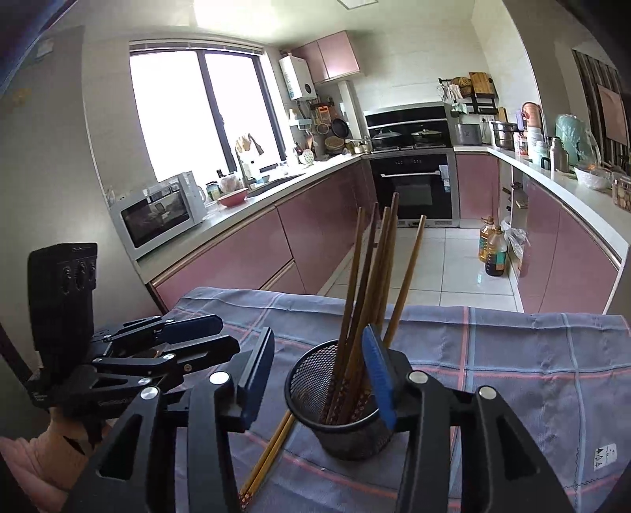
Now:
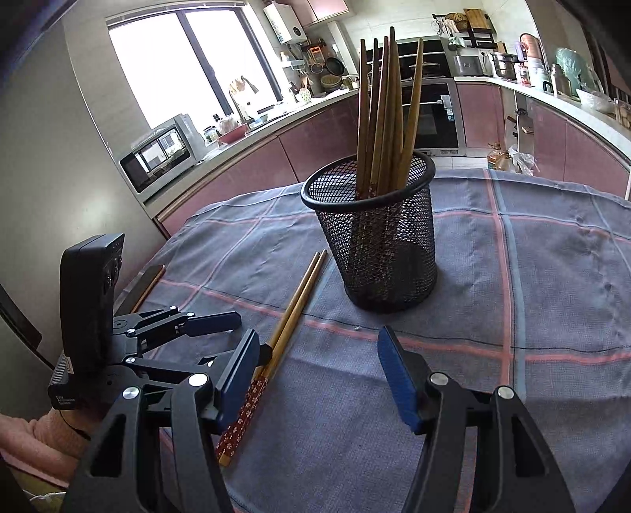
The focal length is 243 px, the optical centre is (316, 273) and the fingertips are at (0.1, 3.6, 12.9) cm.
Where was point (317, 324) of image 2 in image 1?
[293, 460]
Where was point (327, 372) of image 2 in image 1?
[297, 497]
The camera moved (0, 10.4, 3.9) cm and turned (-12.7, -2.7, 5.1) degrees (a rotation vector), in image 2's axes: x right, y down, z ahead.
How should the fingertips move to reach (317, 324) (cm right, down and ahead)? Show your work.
Match in image 1: (293, 460)
Lens distortion: too large to triangulate
Depth by eye ≈ 19.2 cm
Right of the camera = (x − centre x) × depth ÷ focal length = (317 − 316) × 19.2 ÷ 243 = 0.1 cm
Down from the camera = (y − centre y) × depth ÷ focal length = (324 − 273) × 19.2 ÷ 243 = 4.0 cm
From the fingertips = (right, down, depth) − fingertips = (0.1, 4.0, 19.2) − (0.1, 3.6, 12.9) = (0.0, 0.4, 6.3) cm
Would the fingertips close on that exact spot? no
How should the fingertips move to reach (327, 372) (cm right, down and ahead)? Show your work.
Match in image 1: (297, 497)
Lens distortion: too large to triangulate
Depth by eye ≈ 15.8 cm
Right of the camera ≈ 0.7 cm
Down from the camera ≈ 6.9 cm
From the fingertips = (right, down, depth) − fingertips = (0.7, 6.9, 15.8) − (0.1, 3.6, 12.9) = (0.6, 3.3, 2.9) cm
Would the fingertips close on that exact spot? no
